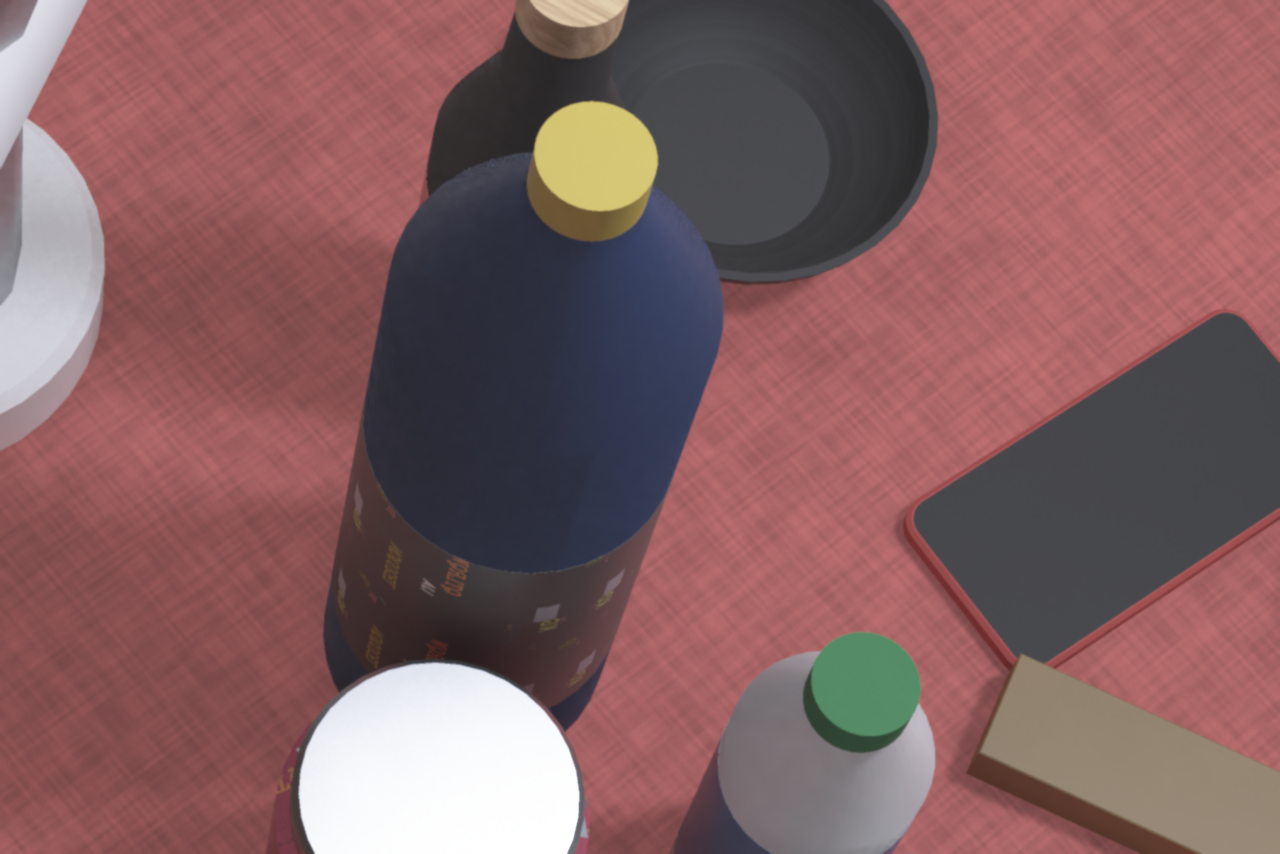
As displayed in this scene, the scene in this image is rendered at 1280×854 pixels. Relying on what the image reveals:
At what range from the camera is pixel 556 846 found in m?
1.11

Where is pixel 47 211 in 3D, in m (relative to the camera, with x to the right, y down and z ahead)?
(-0.184, -0.067, 1.261)

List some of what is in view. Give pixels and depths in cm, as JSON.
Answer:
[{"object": "bowl", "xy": [781, 125], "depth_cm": 134.7}]

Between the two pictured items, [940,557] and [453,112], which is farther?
[940,557]

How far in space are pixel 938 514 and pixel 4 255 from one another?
305 millimetres

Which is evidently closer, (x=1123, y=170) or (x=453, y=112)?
(x=453, y=112)

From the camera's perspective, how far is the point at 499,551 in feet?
3.58

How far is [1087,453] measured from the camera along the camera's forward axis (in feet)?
4.29

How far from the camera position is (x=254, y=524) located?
1265 millimetres

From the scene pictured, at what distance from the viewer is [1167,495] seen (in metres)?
1.30

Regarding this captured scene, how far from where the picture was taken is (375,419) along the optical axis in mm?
1088

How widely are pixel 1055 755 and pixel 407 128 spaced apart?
0.30 m

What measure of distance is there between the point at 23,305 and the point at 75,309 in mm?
16

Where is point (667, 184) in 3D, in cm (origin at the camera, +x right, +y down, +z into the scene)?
(0.9, -8.0, 133.2)

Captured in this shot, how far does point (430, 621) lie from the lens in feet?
3.76

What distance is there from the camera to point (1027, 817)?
1260 millimetres

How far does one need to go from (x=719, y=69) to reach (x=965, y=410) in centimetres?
14.3

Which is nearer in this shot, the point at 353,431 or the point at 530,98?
the point at 530,98
